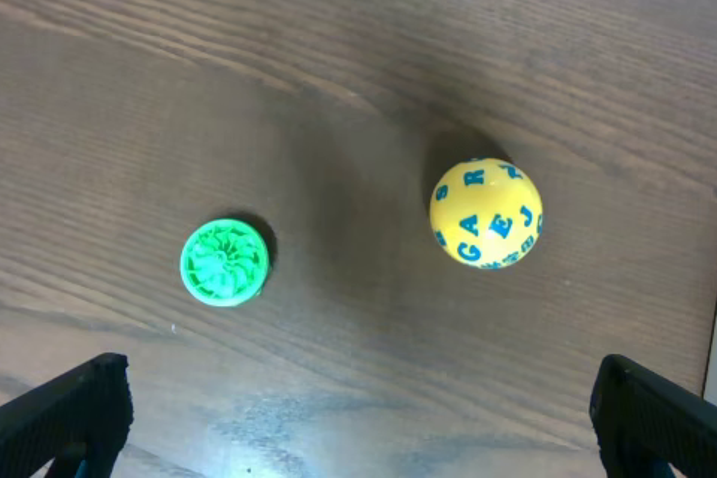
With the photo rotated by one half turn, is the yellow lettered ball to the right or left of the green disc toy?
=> Left
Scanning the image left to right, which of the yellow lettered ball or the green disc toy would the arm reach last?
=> The yellow lettered ball
